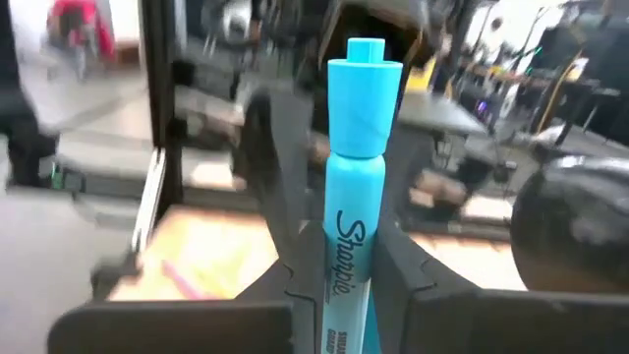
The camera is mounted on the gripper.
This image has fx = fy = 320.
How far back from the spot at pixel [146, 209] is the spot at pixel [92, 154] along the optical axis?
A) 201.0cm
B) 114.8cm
A)
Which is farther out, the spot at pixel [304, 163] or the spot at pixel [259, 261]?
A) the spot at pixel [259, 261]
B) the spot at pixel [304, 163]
A)
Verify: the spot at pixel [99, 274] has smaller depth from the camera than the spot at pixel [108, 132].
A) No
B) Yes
B)
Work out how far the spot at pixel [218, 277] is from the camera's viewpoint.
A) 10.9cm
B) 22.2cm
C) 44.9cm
C)
